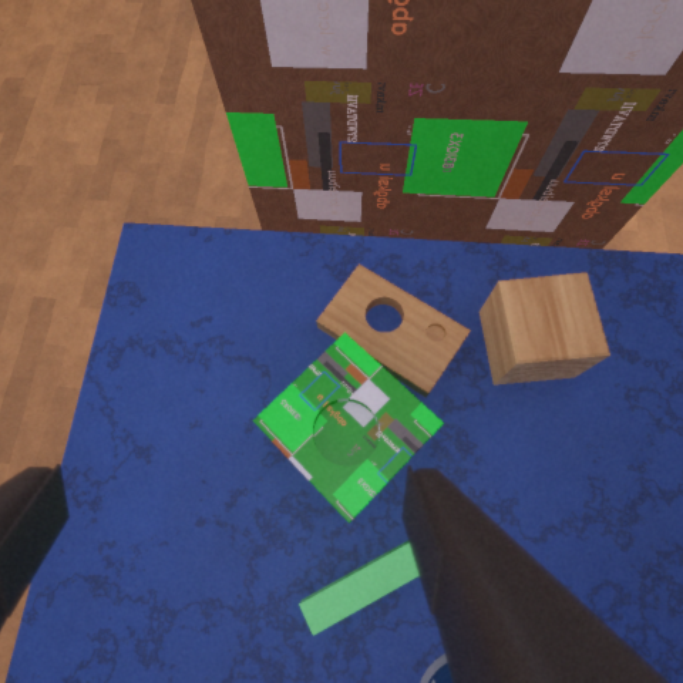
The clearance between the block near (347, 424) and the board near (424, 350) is 0.006 meters.
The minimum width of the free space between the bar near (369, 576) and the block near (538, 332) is 0.098 meters.
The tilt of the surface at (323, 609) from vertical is 90°.
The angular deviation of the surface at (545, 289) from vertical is 90°.
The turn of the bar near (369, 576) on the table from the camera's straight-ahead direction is 64°.
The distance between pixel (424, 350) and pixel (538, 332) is 0.069 meters.
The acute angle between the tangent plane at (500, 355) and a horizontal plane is 90°.
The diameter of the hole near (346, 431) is 0.037 meters.
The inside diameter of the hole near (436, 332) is 0.013 meters.
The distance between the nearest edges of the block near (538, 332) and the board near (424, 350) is 0.011 meters.
